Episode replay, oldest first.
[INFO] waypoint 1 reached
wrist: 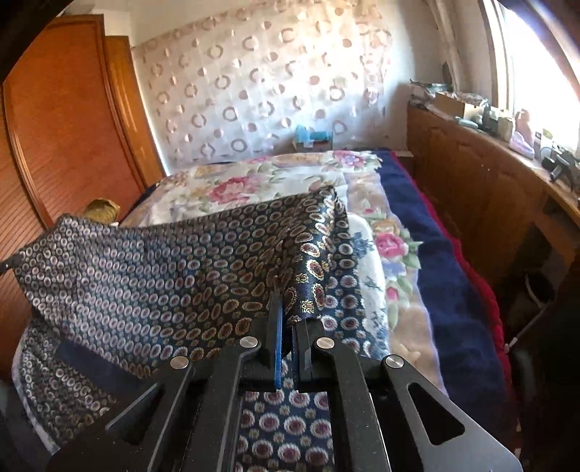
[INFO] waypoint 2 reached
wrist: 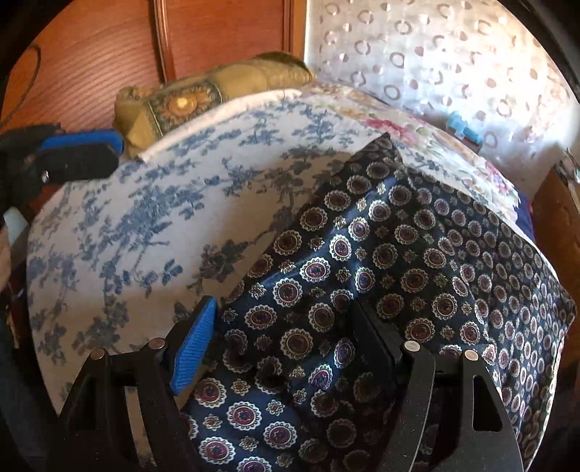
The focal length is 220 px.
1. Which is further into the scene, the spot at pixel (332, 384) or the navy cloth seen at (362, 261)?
The navy cloth seen at (362, 261)
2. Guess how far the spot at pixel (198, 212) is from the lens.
Around 16.0 centimeters
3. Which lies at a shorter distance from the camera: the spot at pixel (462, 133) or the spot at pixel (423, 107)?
The spot at pixel (462, 133)
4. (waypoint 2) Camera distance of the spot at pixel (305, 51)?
Around 151.1 centimeters
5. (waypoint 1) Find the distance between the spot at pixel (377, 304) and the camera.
Around 18.7 centimeters
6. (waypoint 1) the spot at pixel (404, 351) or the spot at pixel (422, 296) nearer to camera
The spot at pixel (404, 351)
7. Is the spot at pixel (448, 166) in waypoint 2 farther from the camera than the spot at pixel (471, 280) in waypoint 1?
Yes
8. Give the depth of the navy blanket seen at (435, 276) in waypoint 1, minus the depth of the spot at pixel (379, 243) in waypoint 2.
36.4 centimeters
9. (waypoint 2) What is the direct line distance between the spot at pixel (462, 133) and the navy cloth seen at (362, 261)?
Around 174.5 centimeters
